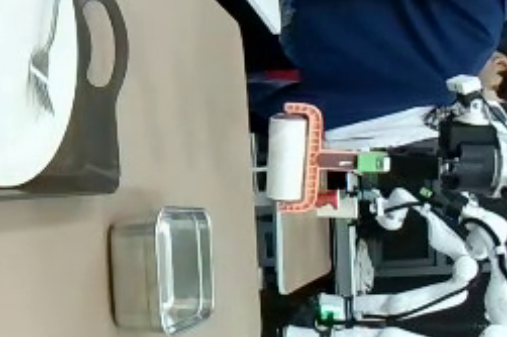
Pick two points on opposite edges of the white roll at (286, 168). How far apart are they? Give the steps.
Actual size: about 10.3 cm
Endpoints: (286, 116), (286, 200)
Size in the image = 200 - 116 = 84 px
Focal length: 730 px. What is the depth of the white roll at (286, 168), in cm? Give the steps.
Depth = focal length * actual size / size in the image = 730 * 10.3 / 84 = 89.5 cm
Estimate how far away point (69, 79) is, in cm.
60.5
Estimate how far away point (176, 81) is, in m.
0.95
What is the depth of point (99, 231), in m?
0.70
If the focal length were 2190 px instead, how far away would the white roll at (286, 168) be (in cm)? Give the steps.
Depth = focal length * actual size / size in the image = 2190 * 10.3 / 84 = 268.5 cm
